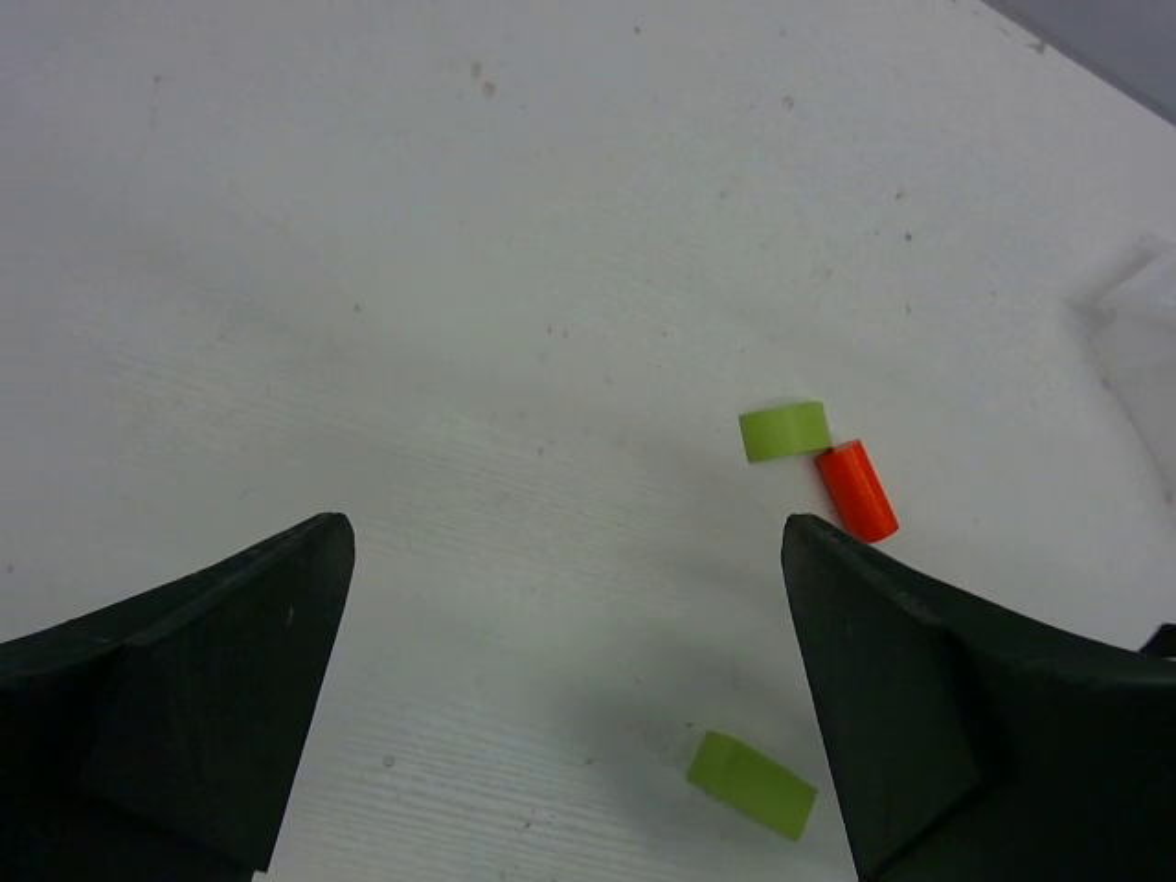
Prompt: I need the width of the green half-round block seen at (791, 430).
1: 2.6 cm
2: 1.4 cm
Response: 1

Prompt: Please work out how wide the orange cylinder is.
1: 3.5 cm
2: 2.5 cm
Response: 2

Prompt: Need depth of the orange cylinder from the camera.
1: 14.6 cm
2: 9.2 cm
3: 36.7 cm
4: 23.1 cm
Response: 3

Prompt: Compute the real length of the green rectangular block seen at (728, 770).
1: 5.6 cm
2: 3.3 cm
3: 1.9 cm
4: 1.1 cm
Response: 1

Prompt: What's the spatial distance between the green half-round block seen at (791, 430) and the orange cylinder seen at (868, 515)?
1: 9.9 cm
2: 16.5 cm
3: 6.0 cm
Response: 3

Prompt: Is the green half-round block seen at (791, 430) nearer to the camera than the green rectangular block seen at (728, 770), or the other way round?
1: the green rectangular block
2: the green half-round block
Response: 1

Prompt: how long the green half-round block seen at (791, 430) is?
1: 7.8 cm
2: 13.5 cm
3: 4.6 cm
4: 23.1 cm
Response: 3

